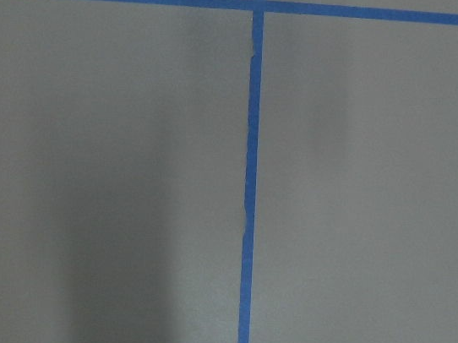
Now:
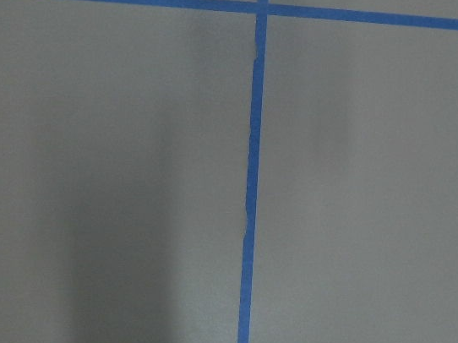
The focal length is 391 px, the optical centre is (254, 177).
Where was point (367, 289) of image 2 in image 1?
[366, 285]
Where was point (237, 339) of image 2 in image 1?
[238, 336]
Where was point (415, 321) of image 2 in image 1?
[414, 317]
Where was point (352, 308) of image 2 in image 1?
[352, 305]
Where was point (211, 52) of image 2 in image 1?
[208, 50]
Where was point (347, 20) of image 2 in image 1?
[345, 16]
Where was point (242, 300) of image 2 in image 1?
[242, 298]
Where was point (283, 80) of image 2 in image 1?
[281, 78]
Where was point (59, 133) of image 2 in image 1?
[56, 134]
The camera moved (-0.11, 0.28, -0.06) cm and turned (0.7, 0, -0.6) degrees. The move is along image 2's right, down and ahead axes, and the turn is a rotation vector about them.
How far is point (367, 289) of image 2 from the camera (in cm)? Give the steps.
Match in image 1: (366, 285)
Lens distortion: small
Corrected for the turn = (366, 285) rotated by (-0.7, 0, 0.6) degrees = (365, 291)
Disparity in x = 365 - 367 = -2 px, too small to triangulate
Depth ~ 36.2 cm
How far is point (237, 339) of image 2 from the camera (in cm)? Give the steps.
Match in image 1: (238, 336)
Lens distortion: small
Corrected for the turn = (238, 336) rotated by (-0.7, 0, 0.6) degrees = (236, 341)
Disparity in y = 341 - 339 = 2 px, too small to triangulate
Depth ~ 35.4 cm
